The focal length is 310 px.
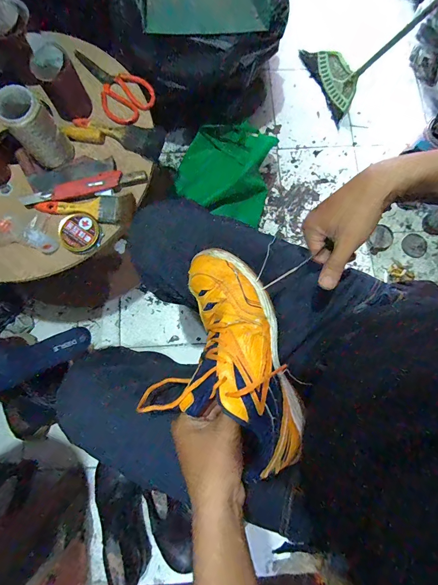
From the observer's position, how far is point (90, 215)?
1.863 feet

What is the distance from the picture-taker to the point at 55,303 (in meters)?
0.86

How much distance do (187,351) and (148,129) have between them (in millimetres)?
547

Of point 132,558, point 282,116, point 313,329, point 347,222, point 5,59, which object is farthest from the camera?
point 282,116

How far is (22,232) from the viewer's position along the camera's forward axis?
570 millimetres

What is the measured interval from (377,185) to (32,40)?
0.63m

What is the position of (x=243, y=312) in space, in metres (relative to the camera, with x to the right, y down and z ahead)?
(0.028, 0.022, 0.348)

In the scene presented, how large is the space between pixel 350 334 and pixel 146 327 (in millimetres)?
594

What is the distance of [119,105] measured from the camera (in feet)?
2.02

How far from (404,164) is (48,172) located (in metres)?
0.57

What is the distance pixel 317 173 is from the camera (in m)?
0.96

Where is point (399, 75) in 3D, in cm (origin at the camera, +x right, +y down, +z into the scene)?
(58.7, -70.6, 101.5)

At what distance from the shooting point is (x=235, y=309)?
1.144 ft

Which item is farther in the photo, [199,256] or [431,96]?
[431,96]

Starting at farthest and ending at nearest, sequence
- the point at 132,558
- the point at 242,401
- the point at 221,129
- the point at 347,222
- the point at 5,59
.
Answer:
the point at 221,129
the point at 132,558
the point at 5,59
the point at 347,222
the point at 242,401

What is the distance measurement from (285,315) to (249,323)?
0.10 m

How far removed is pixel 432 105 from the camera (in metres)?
1.00

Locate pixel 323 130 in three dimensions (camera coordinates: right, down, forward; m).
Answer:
(0.328, -0.509, 0.984)

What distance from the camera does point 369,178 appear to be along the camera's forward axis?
1.097 feet

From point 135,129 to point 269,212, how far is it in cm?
46.9

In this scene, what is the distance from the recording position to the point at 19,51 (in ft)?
1.74

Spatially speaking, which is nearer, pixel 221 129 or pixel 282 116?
pixel 221 129

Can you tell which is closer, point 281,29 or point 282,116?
point 281,29
